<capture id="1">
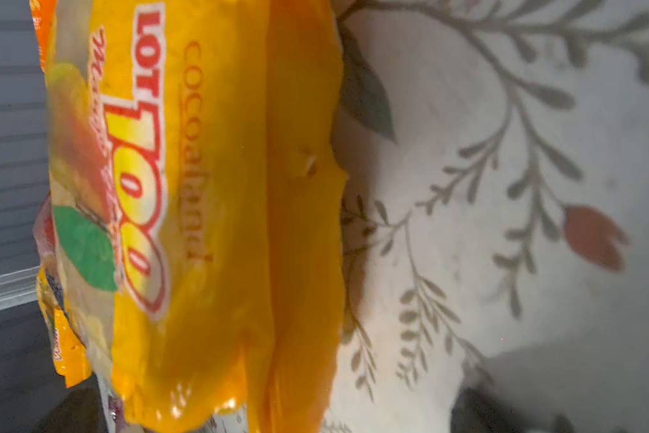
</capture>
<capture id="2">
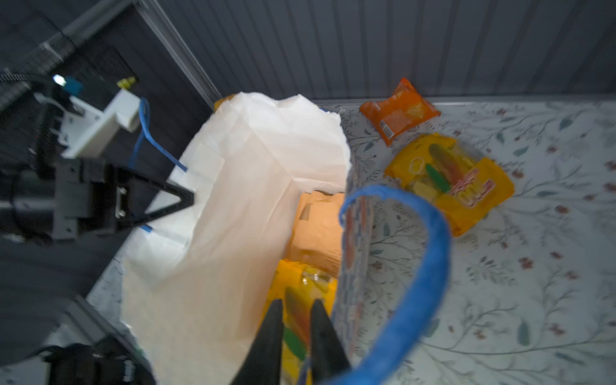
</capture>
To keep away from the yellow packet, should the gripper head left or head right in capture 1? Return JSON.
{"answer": "right"}
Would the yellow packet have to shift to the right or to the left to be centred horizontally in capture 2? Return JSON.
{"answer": "left"}
